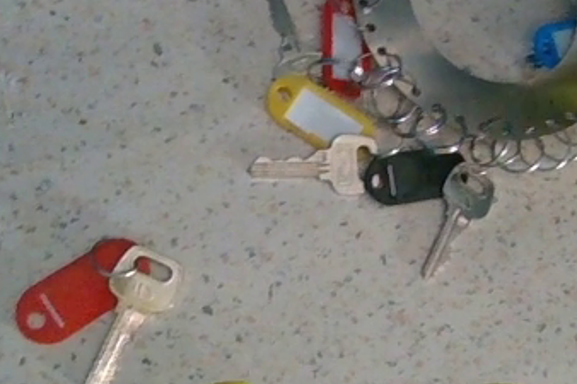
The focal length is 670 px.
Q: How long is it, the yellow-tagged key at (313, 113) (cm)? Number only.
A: 3.7
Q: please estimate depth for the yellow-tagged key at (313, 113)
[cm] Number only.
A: 27.6
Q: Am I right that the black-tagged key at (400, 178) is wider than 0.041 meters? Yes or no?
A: No
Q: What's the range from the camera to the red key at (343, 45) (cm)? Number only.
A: 28.8
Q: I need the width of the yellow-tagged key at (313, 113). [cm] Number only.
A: 2.3
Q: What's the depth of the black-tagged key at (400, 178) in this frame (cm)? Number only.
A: 28.0
